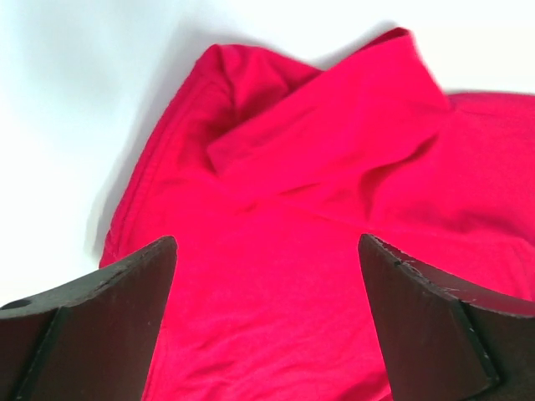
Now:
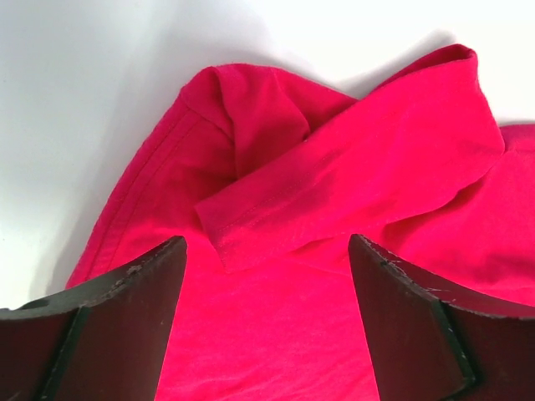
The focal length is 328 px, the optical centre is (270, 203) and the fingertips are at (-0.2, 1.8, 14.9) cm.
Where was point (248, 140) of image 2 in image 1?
[243, 99]
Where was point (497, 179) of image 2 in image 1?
[450, 136]
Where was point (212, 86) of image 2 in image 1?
[217, 59]
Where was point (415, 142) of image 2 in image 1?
[374, 104]
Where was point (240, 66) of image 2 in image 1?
[236, 46]
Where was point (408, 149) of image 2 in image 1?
[369, 110]
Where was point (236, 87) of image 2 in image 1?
[234, 60]
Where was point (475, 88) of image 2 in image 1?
[415, 59]
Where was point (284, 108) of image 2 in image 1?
[268, 76]
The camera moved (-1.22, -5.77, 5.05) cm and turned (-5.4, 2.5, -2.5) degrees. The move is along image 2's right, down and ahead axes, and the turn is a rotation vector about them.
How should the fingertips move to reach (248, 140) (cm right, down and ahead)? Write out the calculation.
Same point in image 1: (243, 99)
Lens distortion: small
With the camera's turn undone = (243, 99) rotated by (5.4, -2.5, 2.5) degrees = (233, 62)
Shift in y = 62 - 140 = -78 px
Pixels from centre = 62 - 203 = -141 px
Depth = (focal length * move down - pixels from centre * move ahead) / shift = (328 * (-5.77) - (-141) * 5.05) / (-78) = (-1892.56 - (-712.05)) / (-78) = -1180.51 / (-78) = 15.1 cm
Right of the camera = (x - centre x) * depth / focal length = (248 - 270) * 15.1 / 328 = -1.0 cm
Down from the camera = (y - centre y) * depth / focal length = (140 - 203) * 15.1 / 328 = -2.9 cm
From the fingertips = (right, down, depth) - fingertips = (-1.0, -2.9, 15.1) - (-0.2, 1.8, 14.9) = (-0.8, -4.7, 0.2) cm
If I closed now, would that point be between the fingertips? no
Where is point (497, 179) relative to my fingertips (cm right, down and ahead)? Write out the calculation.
Same point in image 1: (450, 136)
Lens distortion: small
With the camera's turn undone = (450, 136) rotated by (5.4, -2.5, 2.5) degrees = (439, 113)
Shift in y = 113 - 179 = -66 px
Pixels from centre = 113 - 203 = -90 px
Depth = (focal length * move down - pixels from centre * move ahead) / shift = (328 * (-5.77) - (-90) * 5.05) / (-66) = (-1892.56 - (-454.5)) / (-66) = -1438.06 / (-66) = 21.8 cm
Right of the camera ≈ 15.3 cm
Down from the camera ≈ -1.6 cm
From the fingertips = (right, down, depth) - fingertips = (15.3, -1.6, 21.8) - (-0.2, 1.8, 14.9) = (15.5, -3.4, 6.9) cm
If I closed now, would that point be between the fingertips? no
